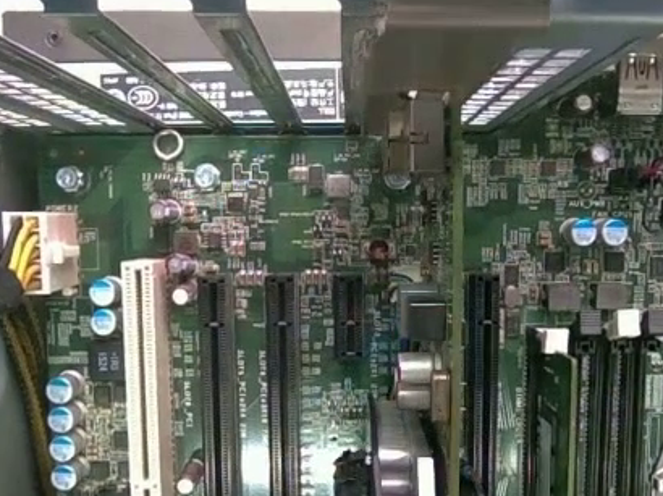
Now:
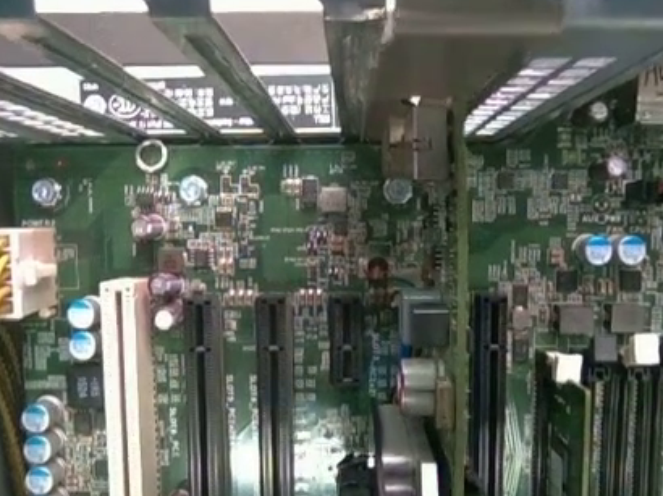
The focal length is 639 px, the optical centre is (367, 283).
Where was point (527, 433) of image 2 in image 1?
[519, 405]
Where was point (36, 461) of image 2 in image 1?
[59, 430]
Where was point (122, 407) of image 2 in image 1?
[141, 379]
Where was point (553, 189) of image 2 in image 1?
[542, 176]
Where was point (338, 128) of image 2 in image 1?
[342, 119]
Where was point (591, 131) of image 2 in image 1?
[576, 122]
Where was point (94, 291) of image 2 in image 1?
[114, 271]
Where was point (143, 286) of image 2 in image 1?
[160, 266]
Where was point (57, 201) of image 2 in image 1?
[79, 187]
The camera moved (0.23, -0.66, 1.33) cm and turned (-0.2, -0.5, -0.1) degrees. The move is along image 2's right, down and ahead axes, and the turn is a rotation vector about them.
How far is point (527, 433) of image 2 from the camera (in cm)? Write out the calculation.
Same point in image 1: (519, 405)
Lens distortion: small
With the camera's turn undone = (519, 405) rotated by (0.2, 0.5, 0.1) degrees = (525, 403)
Disparity in y = 403 - 433 = -30 px
Pixels from centre = 403 - 283 = 120 px
Depth = (focal length * move down - pixels from centre * move ahead) / disparity = (639 * (-0.66) - 120 * 1.33) / (-30) = (-421.74 - 159.6) / (-30) = -581.34 / (-30) = 19.4 cm
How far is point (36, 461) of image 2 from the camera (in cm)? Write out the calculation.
Same point in image 1: (59, 430)
Lens distortion: small
With the camera's turn undone = (59, 430) rotated by (0.2, 0.5, 0.1) degrees = (66, 427)
Disparity in y = 427 - 461 = -34 px
Pixels from centre = 427 - 283 = 144 px
Depth = (focal length * move down - pixels from centre * move ahead) / disparity = (639 * (-0.66) - 144 * 1.33) / (-34) = (-421.74 - 191.52) / (-34) = -613.26 / (-34) = 18.0 cm
